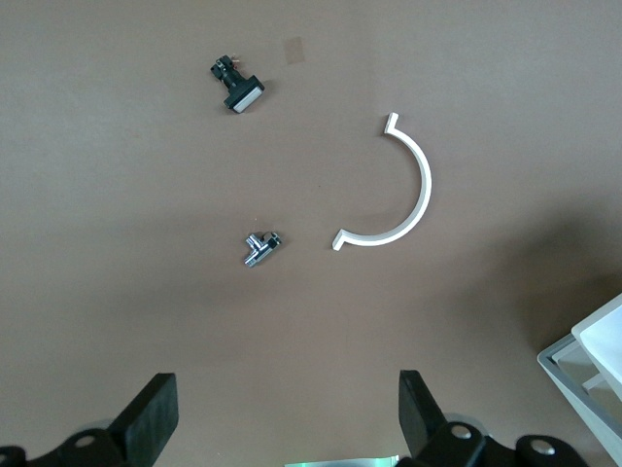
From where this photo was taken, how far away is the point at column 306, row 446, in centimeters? 62.2 cm
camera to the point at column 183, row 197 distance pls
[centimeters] 51.6 cm
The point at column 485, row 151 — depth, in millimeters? 499 mm
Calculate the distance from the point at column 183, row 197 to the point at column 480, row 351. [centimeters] 49.7 cm
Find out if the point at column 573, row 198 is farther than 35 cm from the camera Yes
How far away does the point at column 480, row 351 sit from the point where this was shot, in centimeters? 57.7 cm
